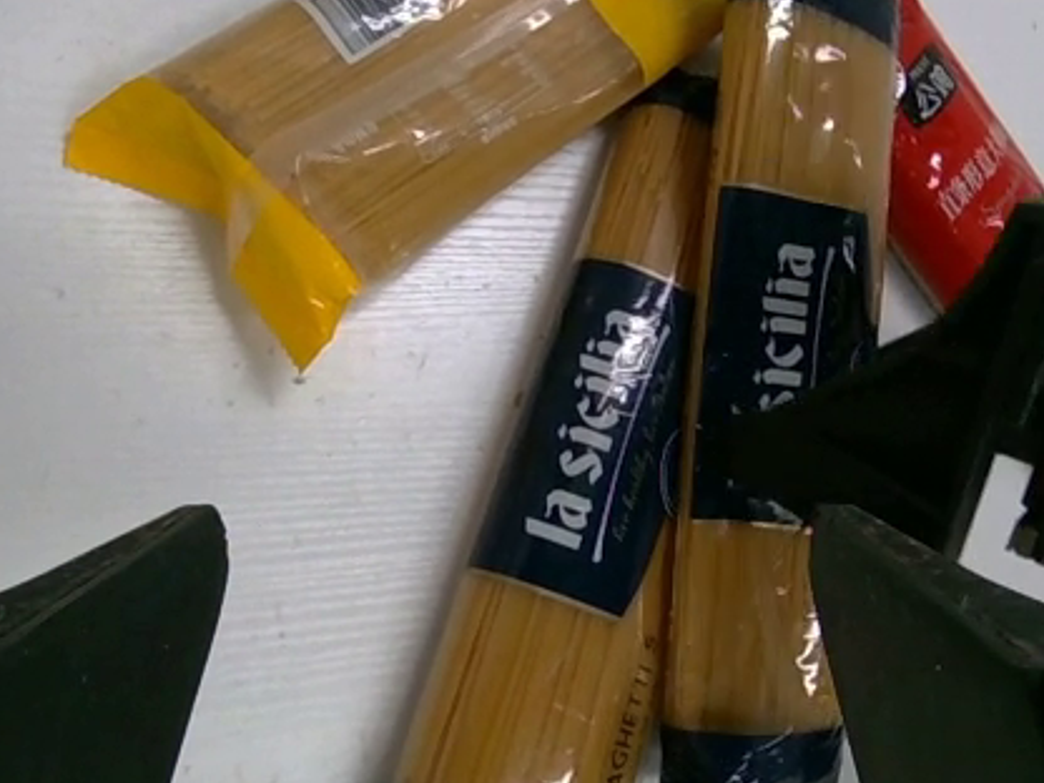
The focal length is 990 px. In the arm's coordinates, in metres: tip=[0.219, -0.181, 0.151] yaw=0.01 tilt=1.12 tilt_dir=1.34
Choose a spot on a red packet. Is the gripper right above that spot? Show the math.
Red packet: pixel (962, 171)
Where the gripper would land: (301, 555)
Offset right in the image ≈ 0.239 m
Offset up in the image ≈ 0.148 m
Image right, in the arm's axes = (cos(yaw), sin(yaw)) = (cos(0.01), sin(0.01)) = (1.000, 0.010)
Image up, in the arm's axes = (-sin(yaw), cos(yaw)) = (-0.010, 1.000)
Move = offset right · image right + offset up · image up = 0.239 · (1.000, 0.010) + 0.148 · (-0.010, 1.000) = (0.238, 0.150) m
Target = tip + move = (0.219, -0.181) + (0.238, 0.150) = (0.457, -0.031) m
Length of the move = √(0.238² + 0.150²) = 0.281 m
Lined up (within 0.02 m)? 0.281 ≥ 0.02, so no
